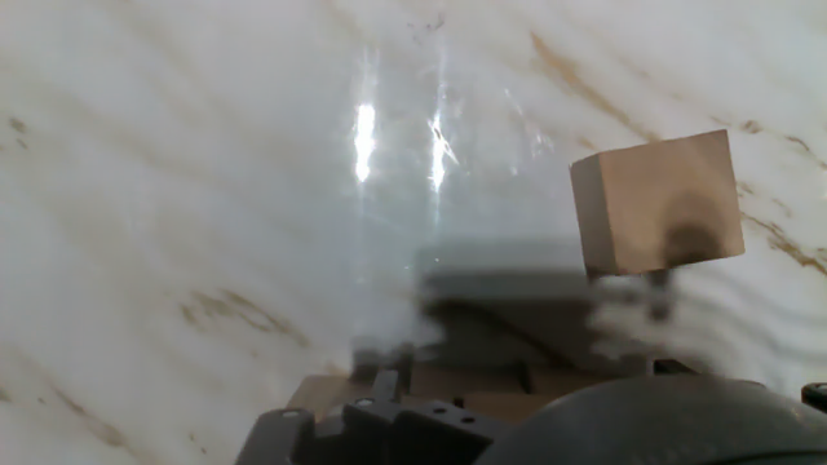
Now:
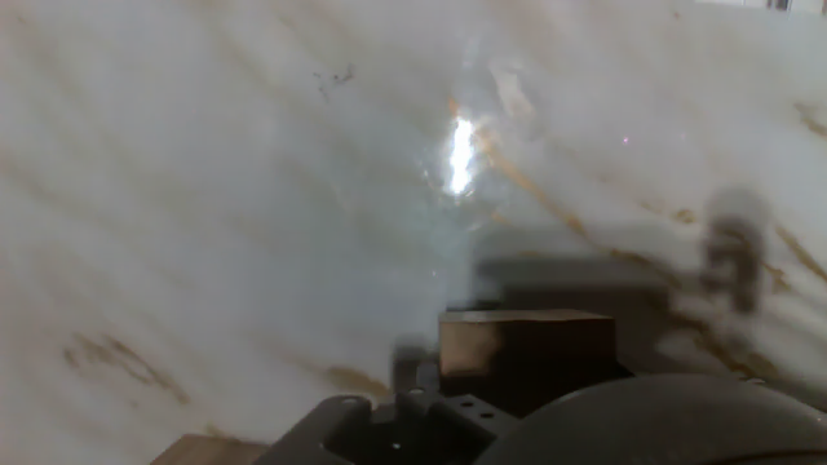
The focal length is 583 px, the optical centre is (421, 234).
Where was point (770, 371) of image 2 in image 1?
out of view
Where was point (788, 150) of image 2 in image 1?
out of view
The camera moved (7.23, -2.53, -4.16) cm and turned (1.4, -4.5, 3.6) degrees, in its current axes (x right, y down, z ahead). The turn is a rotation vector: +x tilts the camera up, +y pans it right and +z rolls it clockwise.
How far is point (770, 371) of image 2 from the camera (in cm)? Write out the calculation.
Match in image 1: out of view, so can't triangulate
Depth ~ 34.7 cm
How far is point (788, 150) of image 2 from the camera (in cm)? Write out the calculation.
Match in image 1: out of view, so can't triangulate
Depth ~ 34.3 cm
